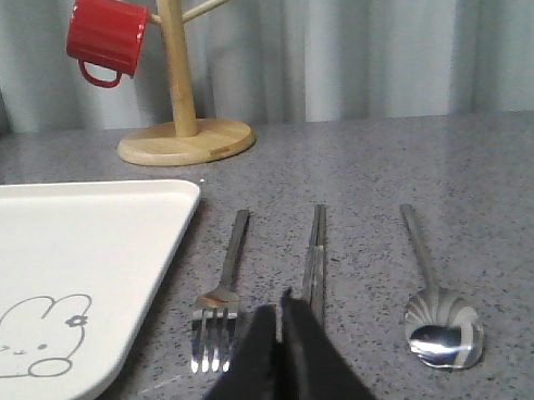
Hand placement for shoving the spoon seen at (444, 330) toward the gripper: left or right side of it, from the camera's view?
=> right
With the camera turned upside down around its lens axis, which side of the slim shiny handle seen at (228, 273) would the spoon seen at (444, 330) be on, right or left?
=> left
